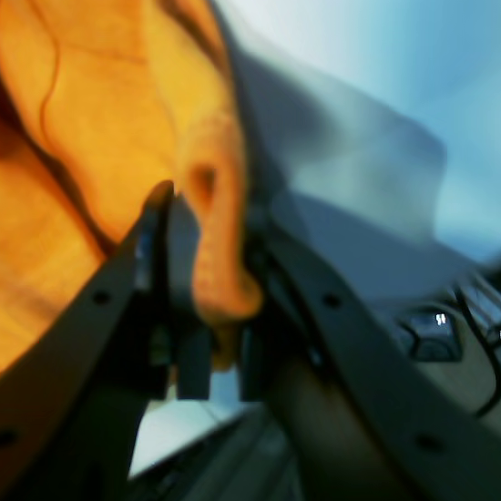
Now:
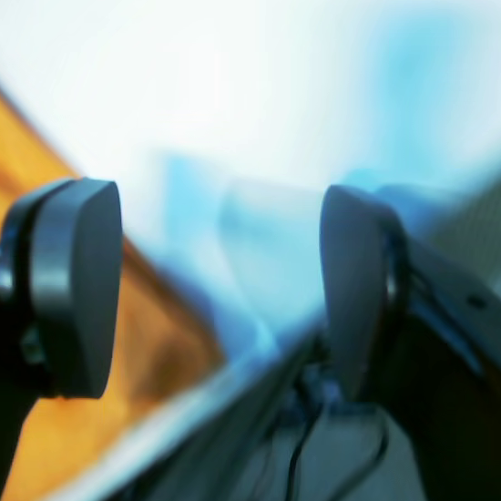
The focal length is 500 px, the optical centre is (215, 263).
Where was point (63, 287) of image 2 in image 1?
moved
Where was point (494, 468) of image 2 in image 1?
on the gripper
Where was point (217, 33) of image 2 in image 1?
out of view
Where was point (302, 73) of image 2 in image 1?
out of view
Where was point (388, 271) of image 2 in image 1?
on the gripper
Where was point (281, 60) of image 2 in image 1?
out of view
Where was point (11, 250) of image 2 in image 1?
on the gripper
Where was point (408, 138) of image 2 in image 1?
out of view
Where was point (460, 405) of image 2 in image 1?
on the gripper
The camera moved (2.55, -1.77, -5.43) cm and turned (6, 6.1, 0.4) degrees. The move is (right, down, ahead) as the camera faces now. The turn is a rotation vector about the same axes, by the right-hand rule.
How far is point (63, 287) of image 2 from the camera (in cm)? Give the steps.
Same point in image 1: it moved, so can't triangulate
Depth by eye ≈ 8.1 cm
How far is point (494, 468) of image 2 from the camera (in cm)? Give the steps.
Same point in image 1: it moves with the camera, so can't triangulate
Depth by eye ≈ 6.5 cm
